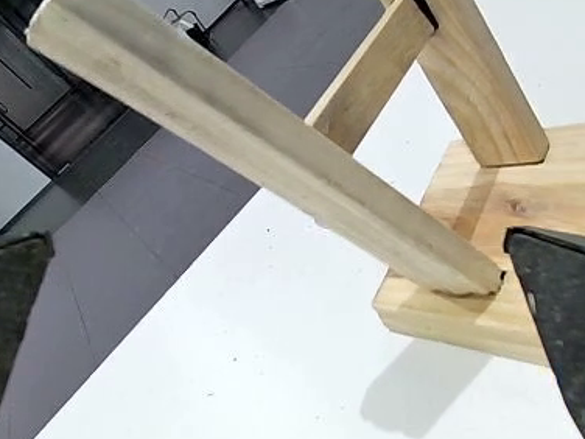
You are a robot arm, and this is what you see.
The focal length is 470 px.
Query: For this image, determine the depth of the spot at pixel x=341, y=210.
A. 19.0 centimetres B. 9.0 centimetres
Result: A
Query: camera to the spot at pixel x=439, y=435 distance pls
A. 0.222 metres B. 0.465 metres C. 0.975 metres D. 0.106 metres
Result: A
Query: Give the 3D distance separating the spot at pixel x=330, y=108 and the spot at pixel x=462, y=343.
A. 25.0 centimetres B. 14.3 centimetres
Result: B
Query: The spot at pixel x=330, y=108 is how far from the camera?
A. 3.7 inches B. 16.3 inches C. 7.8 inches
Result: C
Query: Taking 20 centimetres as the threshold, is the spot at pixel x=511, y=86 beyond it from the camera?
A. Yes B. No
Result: A
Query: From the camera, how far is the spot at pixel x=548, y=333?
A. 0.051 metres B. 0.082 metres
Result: B
